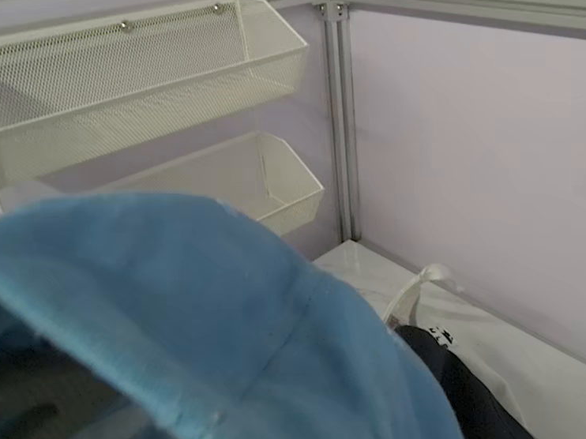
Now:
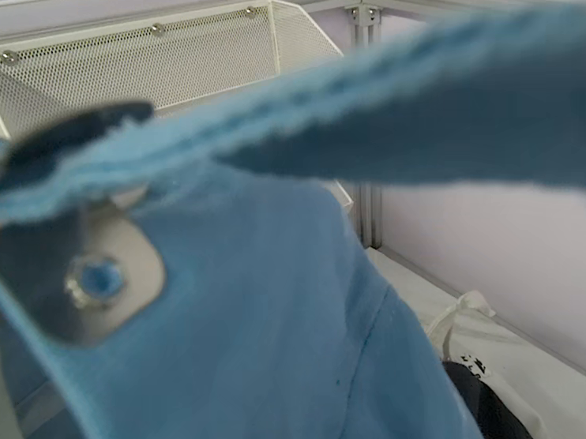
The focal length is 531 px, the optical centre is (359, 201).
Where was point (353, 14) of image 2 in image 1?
[321, 10]
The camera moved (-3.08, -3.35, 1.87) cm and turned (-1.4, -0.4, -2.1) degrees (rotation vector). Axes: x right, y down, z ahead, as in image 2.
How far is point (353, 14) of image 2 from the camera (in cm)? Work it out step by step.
In image 1: (321, 10)
Lens distortion: small, but non-square pixels can throw off triangulation
Depth ≈ 75.7 cm
